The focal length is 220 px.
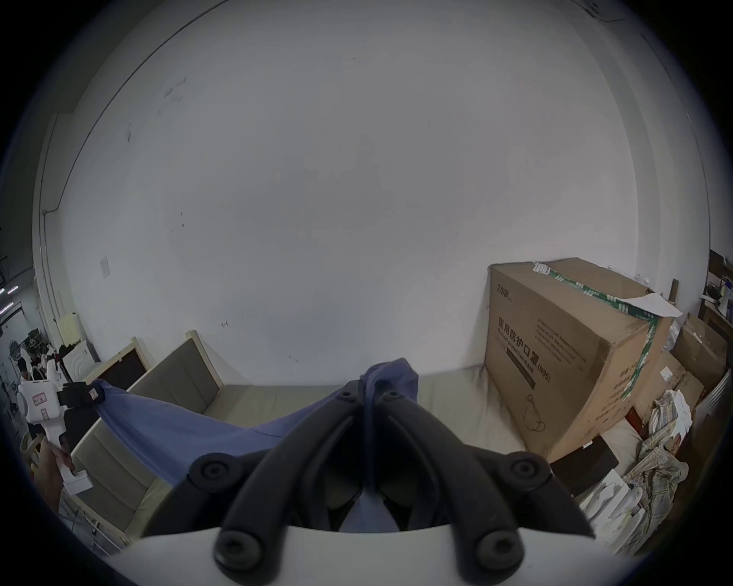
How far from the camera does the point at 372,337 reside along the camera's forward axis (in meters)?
0.91

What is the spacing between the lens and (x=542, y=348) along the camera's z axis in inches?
18.61

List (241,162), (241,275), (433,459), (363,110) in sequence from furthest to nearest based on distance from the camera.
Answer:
(241,275)
(241,162)
(363,110)
(433,459)

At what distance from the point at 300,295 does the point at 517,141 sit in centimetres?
111.0

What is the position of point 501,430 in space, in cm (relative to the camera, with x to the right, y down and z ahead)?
(48.3, 49.0, 57.6)

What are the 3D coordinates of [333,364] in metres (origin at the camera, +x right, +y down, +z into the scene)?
(-0.154, 0.334, 0.974)

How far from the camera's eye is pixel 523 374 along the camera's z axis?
568 millimetres

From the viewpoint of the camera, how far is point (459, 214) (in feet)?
2.37

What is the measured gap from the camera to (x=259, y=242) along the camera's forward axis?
799mm

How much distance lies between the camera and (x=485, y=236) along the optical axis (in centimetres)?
74.1

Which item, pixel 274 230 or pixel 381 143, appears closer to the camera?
pixel 381 143

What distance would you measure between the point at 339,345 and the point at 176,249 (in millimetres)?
975

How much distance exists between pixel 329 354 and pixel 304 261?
17.11 inches

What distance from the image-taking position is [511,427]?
571 mm

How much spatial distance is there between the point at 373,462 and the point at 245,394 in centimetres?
120.3

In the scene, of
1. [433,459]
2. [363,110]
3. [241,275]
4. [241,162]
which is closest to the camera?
[433,459]

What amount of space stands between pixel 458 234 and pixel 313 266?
0.57 meters

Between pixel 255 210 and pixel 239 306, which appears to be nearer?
pixel 255 210

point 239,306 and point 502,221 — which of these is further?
point 239,306

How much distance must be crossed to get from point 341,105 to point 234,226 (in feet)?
2.11

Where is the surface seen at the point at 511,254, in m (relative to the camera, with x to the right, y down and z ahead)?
(0.597, -0.161, 0.754)

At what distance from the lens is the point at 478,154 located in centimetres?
63.4

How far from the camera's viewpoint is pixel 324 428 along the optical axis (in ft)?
0.22
